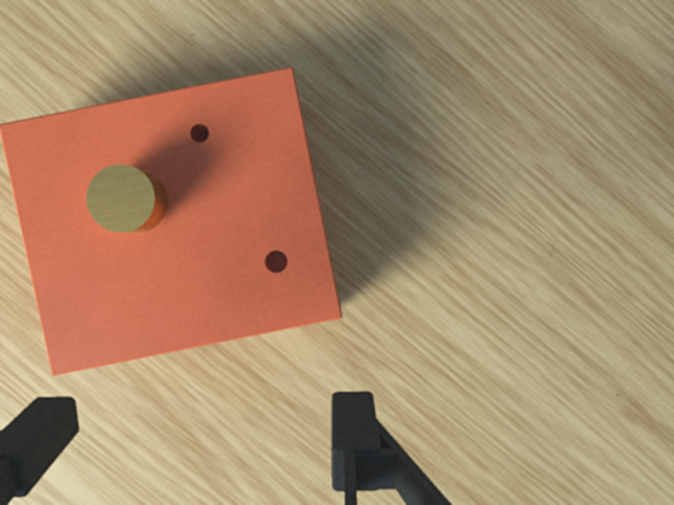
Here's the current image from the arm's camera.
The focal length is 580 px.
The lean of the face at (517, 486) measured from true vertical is 90 deg.
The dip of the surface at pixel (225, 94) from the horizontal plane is 0 deg.
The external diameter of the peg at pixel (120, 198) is 1.6 centimetres.
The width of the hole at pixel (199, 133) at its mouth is 0.5 centimetres.
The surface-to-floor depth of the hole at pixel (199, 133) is 1.0 centimetres.
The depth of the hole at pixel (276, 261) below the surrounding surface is 0.6 centimetres.
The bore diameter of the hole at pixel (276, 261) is 0.6 centimetres.
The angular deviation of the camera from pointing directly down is 2 deg.
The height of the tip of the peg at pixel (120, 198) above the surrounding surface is 1.1 centimetres.
